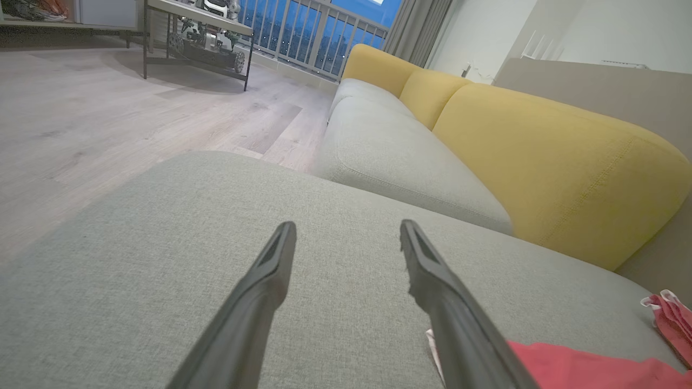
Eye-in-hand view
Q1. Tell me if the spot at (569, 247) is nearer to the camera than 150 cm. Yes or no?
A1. Yes

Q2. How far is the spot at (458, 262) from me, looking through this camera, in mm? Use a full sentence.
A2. Relative to the camera, the spot at (458, 262) sits at a depth of 355 mm.

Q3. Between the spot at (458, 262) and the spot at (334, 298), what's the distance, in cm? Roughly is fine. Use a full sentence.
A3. Going straight from the spot at (458, 262) to the spot at (334, 298) covers 20 cm.

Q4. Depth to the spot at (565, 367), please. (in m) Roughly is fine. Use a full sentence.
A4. Relative to the camera, the spot at (565, 367) sits at a depth of 0.23 m.

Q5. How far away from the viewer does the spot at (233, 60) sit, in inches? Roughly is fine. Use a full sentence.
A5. The depth of the spot at (233, 60) is 92 in.

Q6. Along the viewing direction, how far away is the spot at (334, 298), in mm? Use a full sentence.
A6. The spot at (334, 298) sits 241 mm from the camera.

